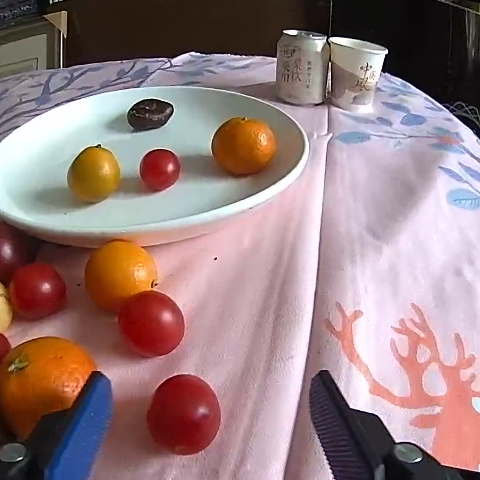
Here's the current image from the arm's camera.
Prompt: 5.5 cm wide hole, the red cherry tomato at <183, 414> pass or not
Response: Yes.

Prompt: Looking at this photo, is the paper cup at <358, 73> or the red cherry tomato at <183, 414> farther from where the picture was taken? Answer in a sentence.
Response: Comparing the paper cup at <358, 73> with the red cherry tomato at <183, 414>, the object at greater depth is the paper cup.

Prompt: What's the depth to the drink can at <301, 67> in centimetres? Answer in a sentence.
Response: The estimated depth of the drink can at <301, 67> from the camera is 38.7 cm.

